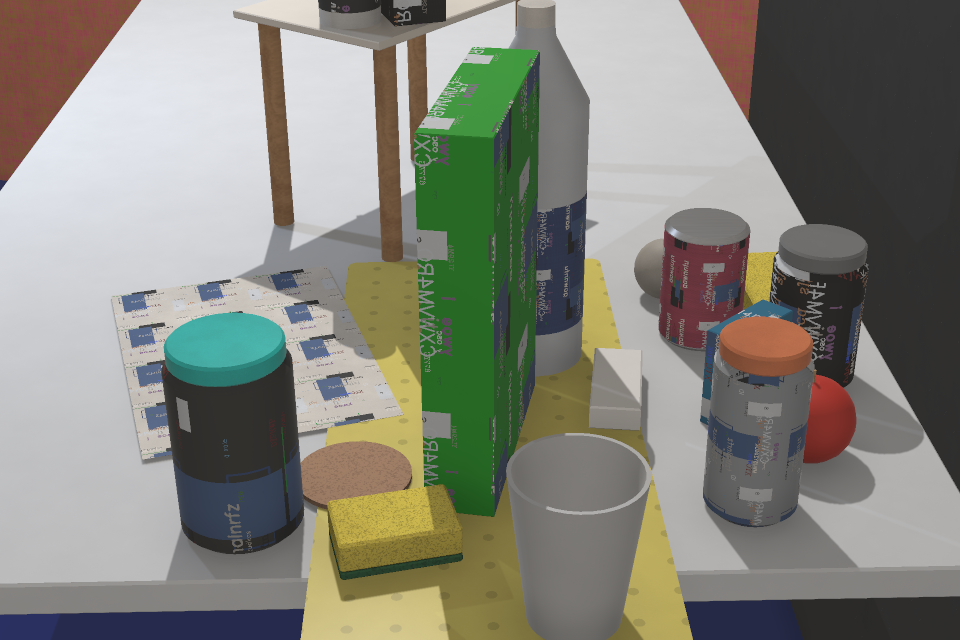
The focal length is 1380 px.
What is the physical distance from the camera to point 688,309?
1.207m

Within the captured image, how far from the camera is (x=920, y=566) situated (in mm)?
956

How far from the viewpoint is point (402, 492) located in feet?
3.220

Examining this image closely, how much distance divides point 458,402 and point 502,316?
0.067 metres

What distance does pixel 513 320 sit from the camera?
3.332ft

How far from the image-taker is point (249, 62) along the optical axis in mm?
1987

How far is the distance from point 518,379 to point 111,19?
2957mm

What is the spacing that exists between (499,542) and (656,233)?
562 millimetres

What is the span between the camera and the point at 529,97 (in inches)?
39.42

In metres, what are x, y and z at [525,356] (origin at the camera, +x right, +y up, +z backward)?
(0.036, -0.029, -1.096)

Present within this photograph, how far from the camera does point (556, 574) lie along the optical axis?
84.8 centimetres

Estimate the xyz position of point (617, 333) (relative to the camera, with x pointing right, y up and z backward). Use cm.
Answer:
(12.5, -1.2, -125.1)

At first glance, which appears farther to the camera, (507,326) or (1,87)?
(1,87)

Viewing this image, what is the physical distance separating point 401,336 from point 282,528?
0.313 meters

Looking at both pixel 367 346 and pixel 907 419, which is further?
pixel 367 346

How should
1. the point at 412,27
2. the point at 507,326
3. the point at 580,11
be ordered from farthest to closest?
the point at 580,11 → the point at 412,27 → the point at 507,326

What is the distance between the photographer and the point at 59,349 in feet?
4.058
